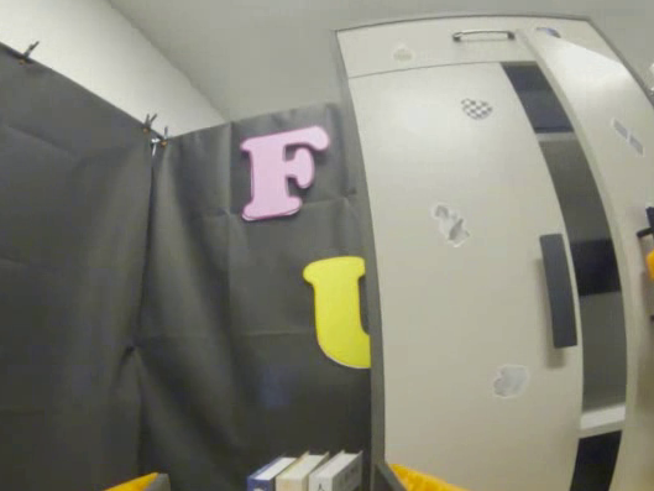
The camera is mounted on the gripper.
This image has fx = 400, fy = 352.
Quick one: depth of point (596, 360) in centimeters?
approximately 65 centimeters
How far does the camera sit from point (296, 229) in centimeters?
approximately 122 centimeters
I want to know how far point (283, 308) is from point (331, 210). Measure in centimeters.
approximately 37 centimeters
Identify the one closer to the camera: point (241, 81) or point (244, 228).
point (244, 228)
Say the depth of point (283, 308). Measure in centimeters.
approximately 114 centimeters
